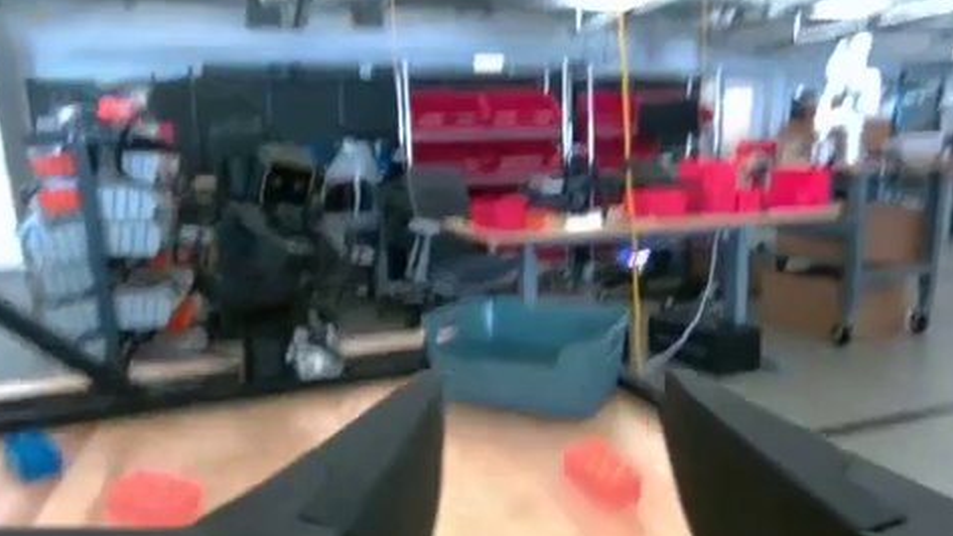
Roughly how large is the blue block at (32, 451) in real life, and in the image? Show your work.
Physical span: about 4.3 cm
Edges: (27, 431), (39, 478)
Span in the image = sqrt((39 - 27)^2 + (478 - 431)^2) = 49 px
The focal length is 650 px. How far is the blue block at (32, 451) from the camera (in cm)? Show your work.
Depth = focal length * physical span / span in the image = 650 * 4.3 / 49 = 57.0 cm
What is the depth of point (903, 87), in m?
4.964
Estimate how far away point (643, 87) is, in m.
4.889
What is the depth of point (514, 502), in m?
0.491
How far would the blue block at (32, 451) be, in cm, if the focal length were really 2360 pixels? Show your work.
Depth = focal length * physical span / span in the image = 2360 * 4.3 / 49 = 207.1 cm
